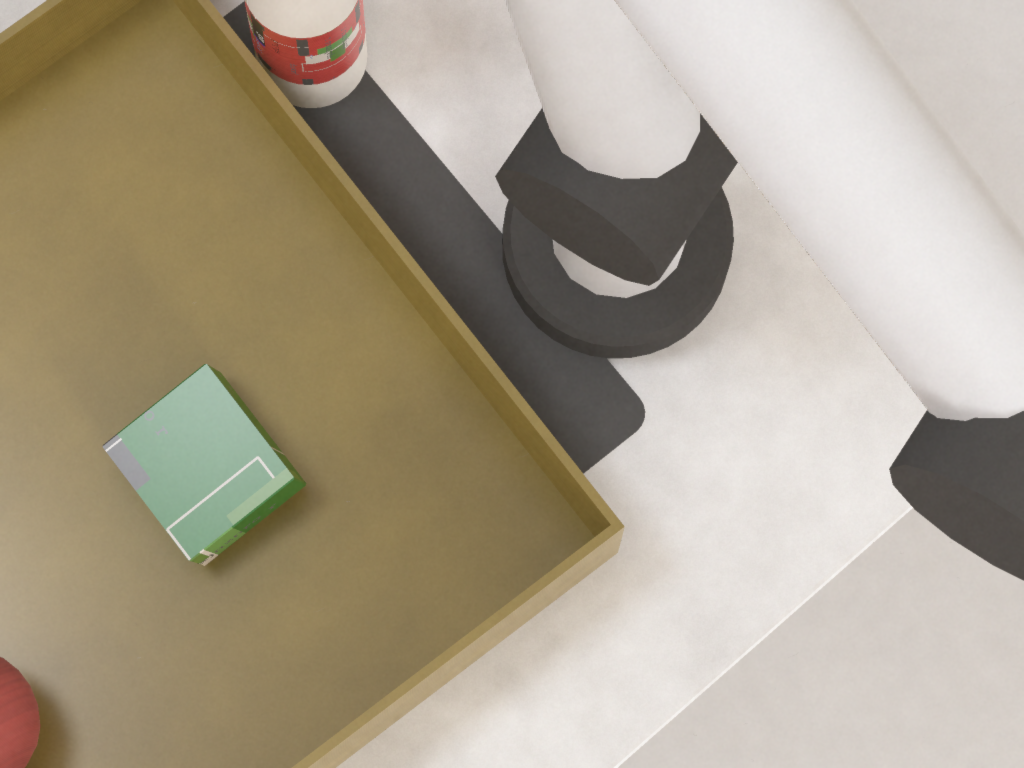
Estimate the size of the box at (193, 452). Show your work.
Real span ≈ 8.0 cm
Endpoints: (156, 403), (251, 527)
Span in the image = √((251 - 156)² + (527 - 403)²) = 156 px
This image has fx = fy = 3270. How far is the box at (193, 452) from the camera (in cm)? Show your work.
Depth = focal length · real span / span in the image = 3270 · 8.0 / 156 = 167.7 cm
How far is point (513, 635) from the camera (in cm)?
169.8
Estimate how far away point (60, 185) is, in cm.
174.6
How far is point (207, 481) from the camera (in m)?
1.670
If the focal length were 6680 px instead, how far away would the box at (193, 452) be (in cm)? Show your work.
Depth = focal length · real span / span in the image = 6680 · 8.0 / 156 = 342.6 cm
